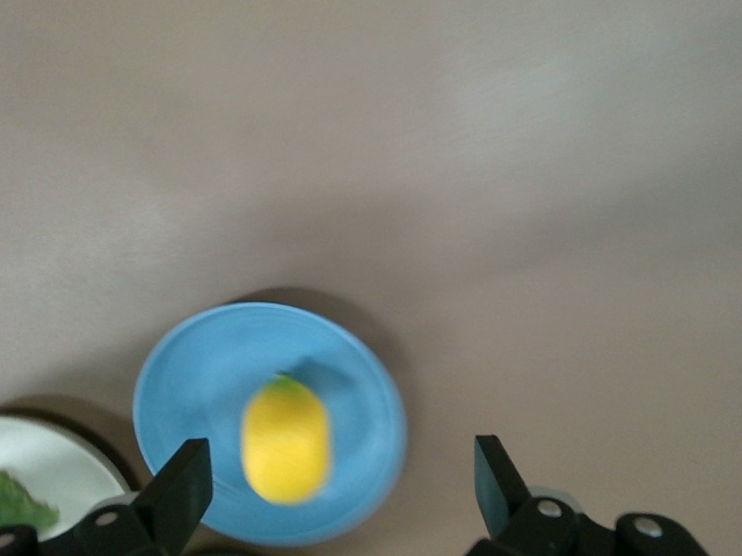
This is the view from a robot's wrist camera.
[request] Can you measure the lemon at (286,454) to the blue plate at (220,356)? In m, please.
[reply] Approximately 0.092 metres.
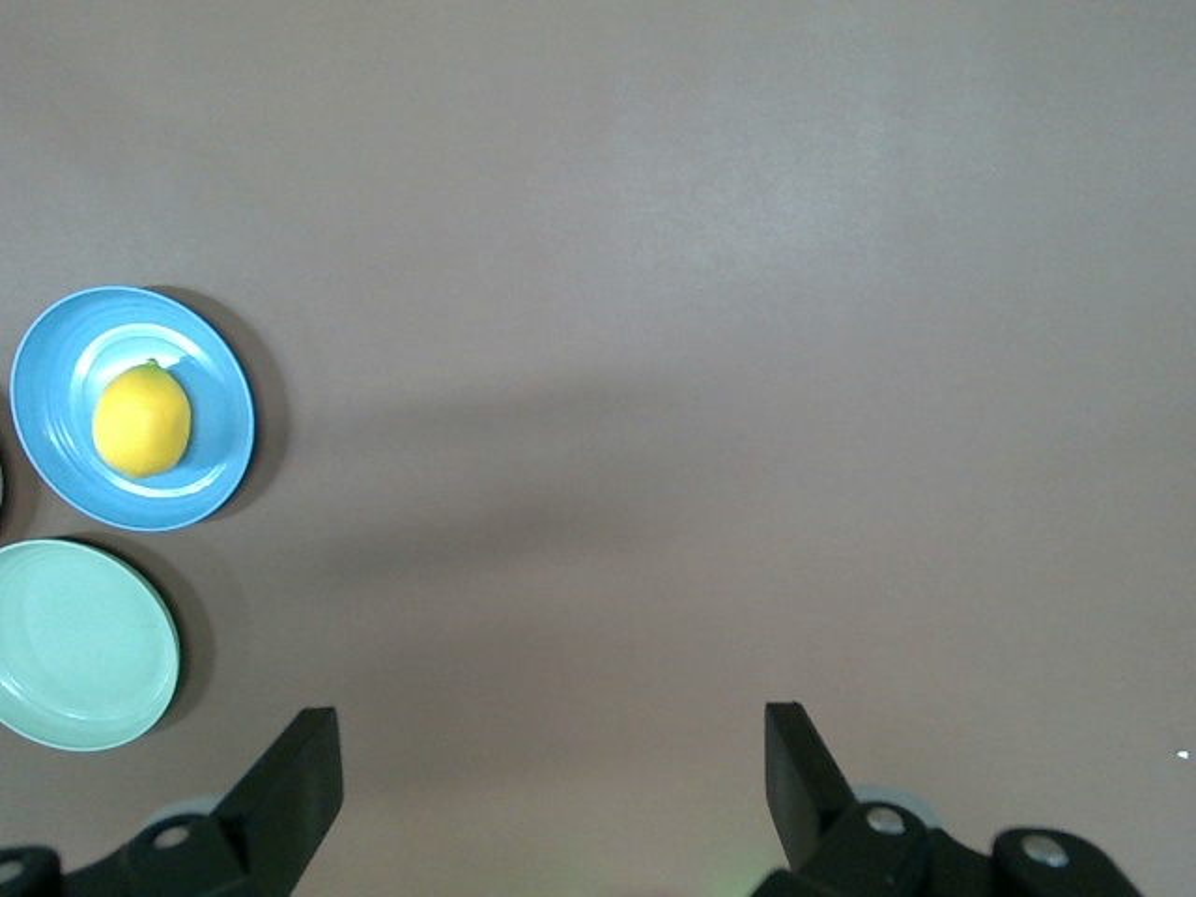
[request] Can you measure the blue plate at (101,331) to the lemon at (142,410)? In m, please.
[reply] Approximately 0.097 metres.
